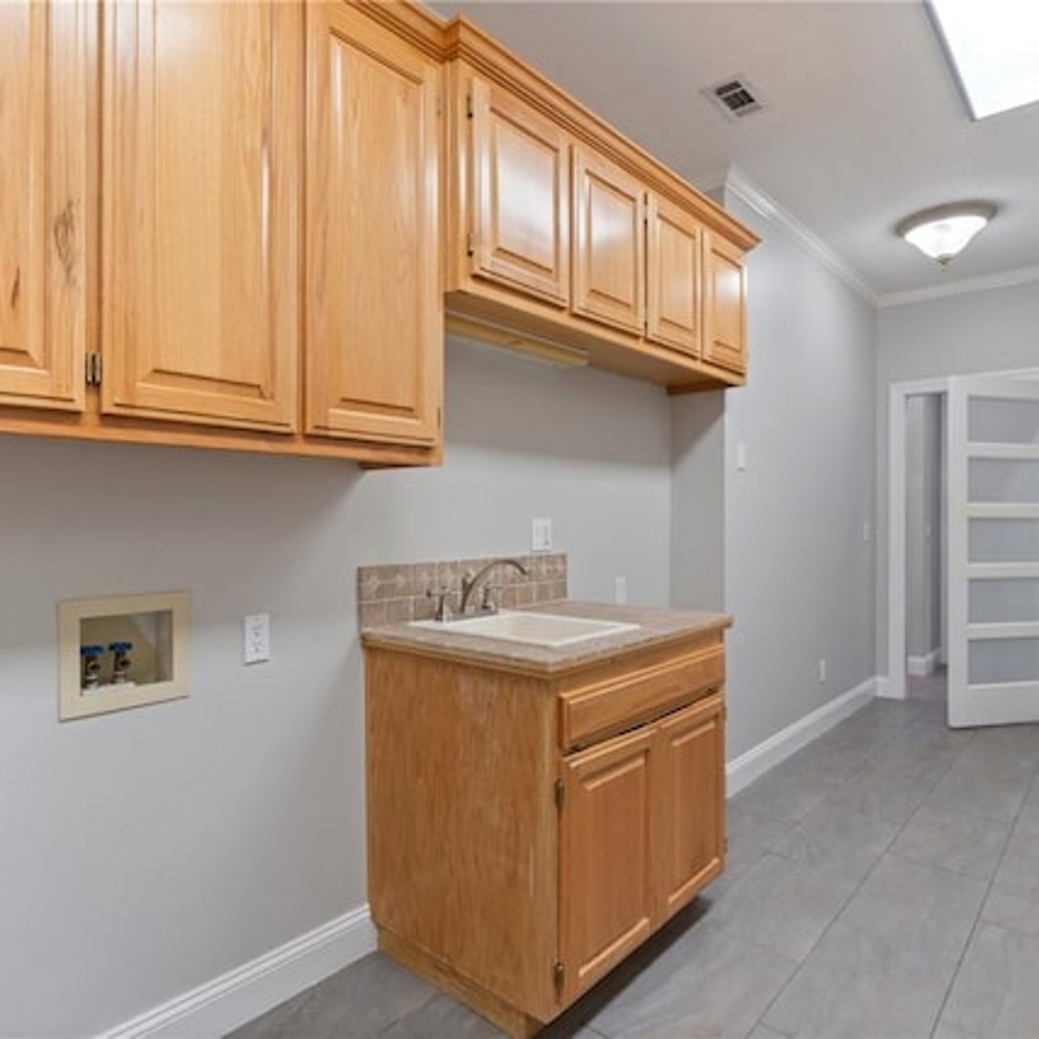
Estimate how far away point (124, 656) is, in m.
1.638
